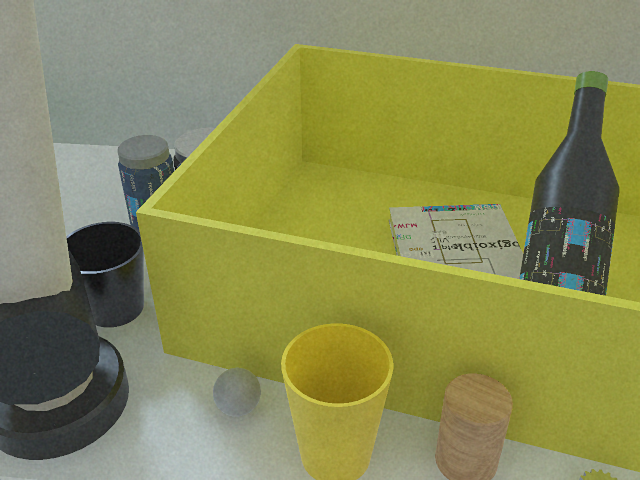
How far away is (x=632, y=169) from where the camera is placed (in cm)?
83.3

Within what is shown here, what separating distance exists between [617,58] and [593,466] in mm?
654

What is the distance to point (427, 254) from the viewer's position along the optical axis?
775mm

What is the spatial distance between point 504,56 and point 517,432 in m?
0.620

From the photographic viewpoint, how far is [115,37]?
1.070m

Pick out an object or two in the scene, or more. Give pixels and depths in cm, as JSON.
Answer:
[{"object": "cylinder", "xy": [472, 427], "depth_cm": 51.9}, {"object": "cup", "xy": [112, 285], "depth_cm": 67.2}]

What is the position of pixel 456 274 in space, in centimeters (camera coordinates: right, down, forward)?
(10.2, 2.6, 51.6)

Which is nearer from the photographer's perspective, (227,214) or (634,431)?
(634,431)

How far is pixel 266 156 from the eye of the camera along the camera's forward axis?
83.4 cm

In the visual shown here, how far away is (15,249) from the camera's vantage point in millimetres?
490

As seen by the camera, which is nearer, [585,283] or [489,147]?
[585,283]

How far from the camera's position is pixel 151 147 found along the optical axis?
0.770m

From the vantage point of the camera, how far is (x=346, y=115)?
2.995 ft

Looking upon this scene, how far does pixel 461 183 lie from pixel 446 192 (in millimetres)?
26

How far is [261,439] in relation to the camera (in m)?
0.602

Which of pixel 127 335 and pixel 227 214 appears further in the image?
pixel 227 214

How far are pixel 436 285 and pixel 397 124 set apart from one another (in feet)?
1.358

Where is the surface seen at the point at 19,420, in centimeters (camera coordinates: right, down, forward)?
(-25.1, 15.1, 57.6)
